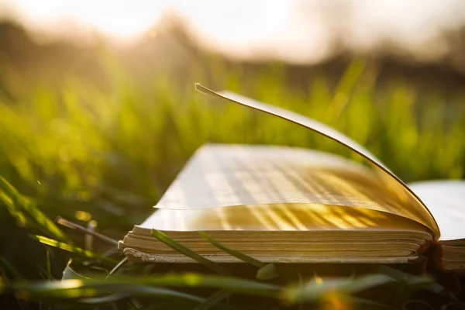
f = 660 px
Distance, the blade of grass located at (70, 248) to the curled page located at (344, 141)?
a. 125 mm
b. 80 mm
a. 125 mm
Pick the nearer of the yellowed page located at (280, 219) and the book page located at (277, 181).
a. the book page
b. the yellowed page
b. the yellowed page
